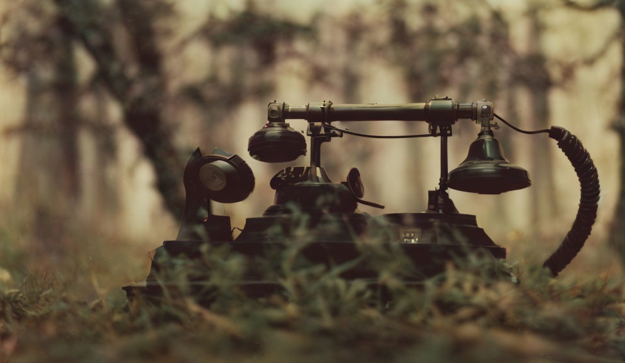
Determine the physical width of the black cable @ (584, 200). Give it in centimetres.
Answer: 1.7 centimeters
